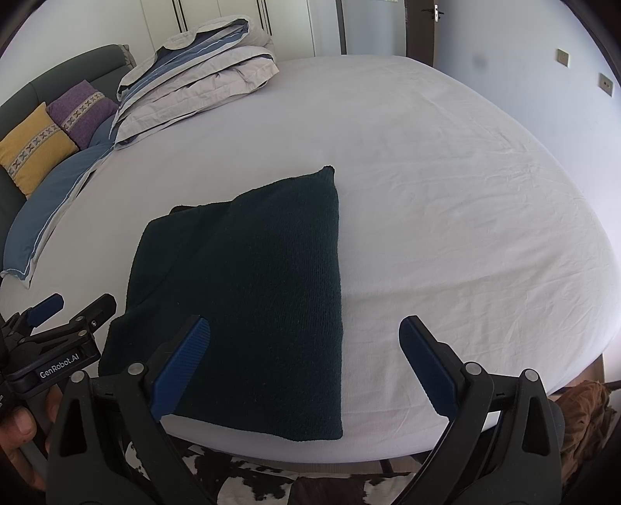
- I want to know how far the bed near <446, 163> is from the camera. (in inches)
- 14.8 inches
- Report the depth value at the surface at <469, 342>. (in inches)
- 7.4 inches
- depth check: the garment near <248, 295> beyond the surface at <455, 181>? Write 1 for yes and 0 for no.
- 0
- Which has the larger depth value, the surface at <350, 201> or the surface at <488, 133>?
- the surface at <488, 133>
- how far is it the surface at <488, 133> to the surface at <469, 342>
(in inches)
- 22.9 inches
- dist the surface at <211, 119> to the garment near <248, 295>, in inches?
- 27.5 inches
- What depth would a depth sensor at the camera report for the surface at <412, 122>, in inches?
- 19.4 inches
- depth of the surface at <125, 107>
(in inches)
- 22.2 inches
